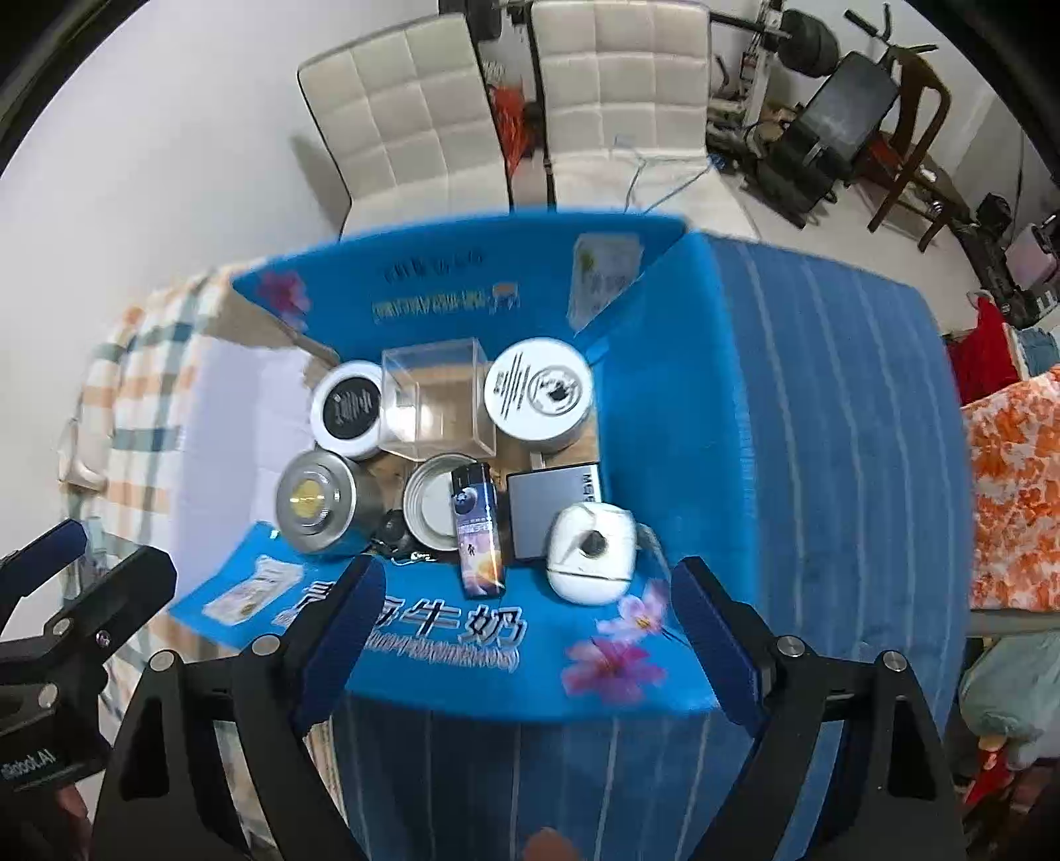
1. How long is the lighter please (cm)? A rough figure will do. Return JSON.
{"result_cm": 8}
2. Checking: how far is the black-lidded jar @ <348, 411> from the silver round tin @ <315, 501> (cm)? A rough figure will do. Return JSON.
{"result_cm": 8}
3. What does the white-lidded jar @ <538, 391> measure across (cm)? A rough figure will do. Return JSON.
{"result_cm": 7}
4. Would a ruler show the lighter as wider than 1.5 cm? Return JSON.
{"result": true}
